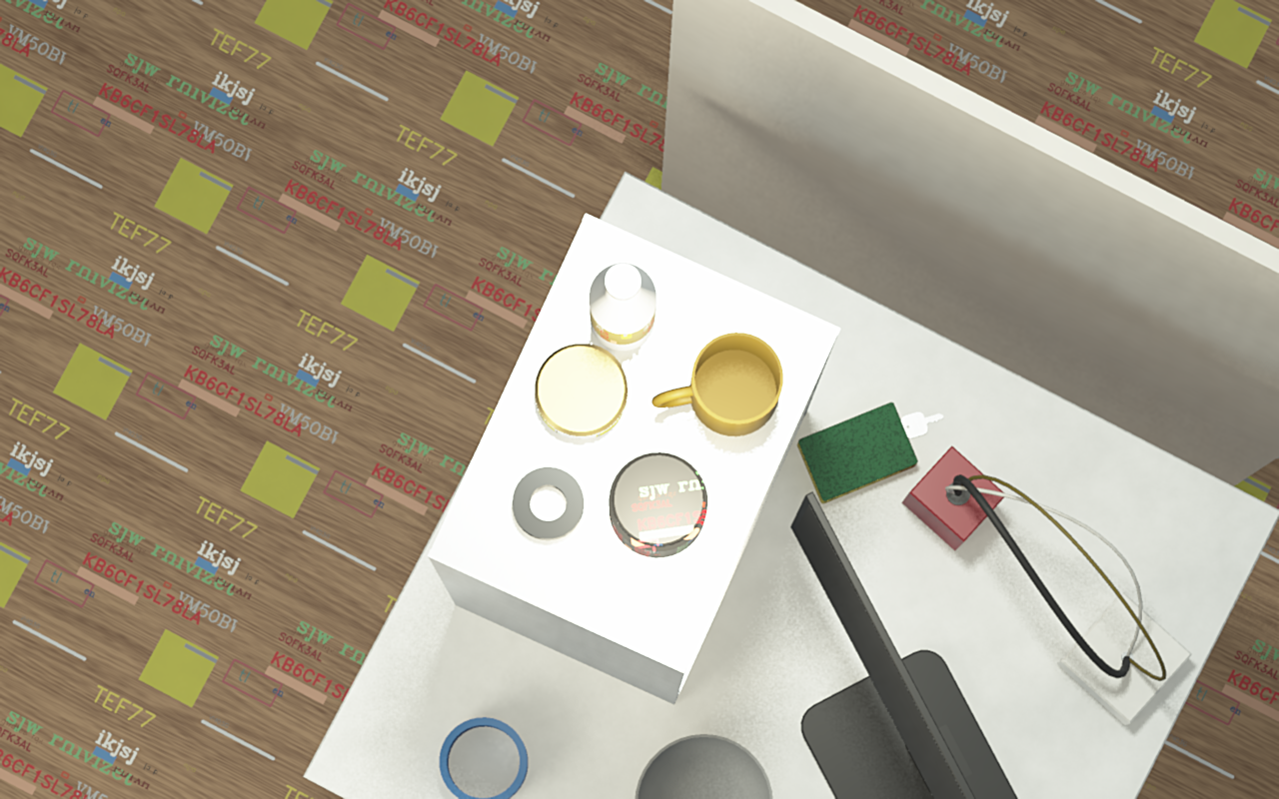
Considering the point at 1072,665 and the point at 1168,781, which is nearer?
the point at 1072,665

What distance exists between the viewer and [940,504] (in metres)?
4.300

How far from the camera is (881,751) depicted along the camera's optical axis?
437.8cm

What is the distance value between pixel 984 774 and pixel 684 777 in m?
0.315

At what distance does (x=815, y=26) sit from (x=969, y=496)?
0.594 metres

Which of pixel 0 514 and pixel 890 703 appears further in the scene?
pixel 0 514

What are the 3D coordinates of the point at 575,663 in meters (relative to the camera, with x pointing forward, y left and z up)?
(4.397, 0.068, -0.279)

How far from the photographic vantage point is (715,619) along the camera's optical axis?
440.4 cm

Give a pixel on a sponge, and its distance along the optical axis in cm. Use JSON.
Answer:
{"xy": [857, 452], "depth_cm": 438.7}

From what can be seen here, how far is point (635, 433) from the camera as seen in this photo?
3.771 meters

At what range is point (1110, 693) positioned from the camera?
4349mm

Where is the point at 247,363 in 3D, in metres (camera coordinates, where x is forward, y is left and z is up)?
(5.273, 0.496, 0.046)

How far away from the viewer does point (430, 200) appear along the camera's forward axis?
5.299 metres

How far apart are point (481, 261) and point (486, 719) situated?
3.535 ft

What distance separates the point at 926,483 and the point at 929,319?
87.7 centimetres

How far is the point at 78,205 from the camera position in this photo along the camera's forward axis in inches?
208.50

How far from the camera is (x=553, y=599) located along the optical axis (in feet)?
12.314

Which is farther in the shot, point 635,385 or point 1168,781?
point 1168,781
